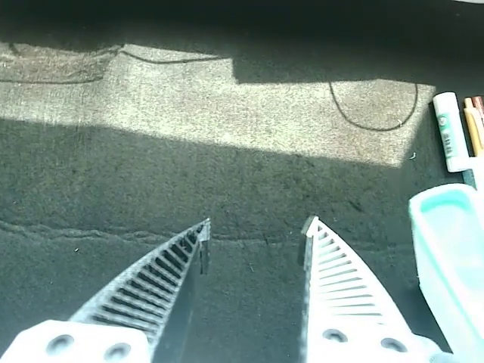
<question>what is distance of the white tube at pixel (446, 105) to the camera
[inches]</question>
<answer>13.4 in</answer>
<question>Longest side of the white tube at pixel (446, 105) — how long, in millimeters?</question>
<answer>78 mm</answer>
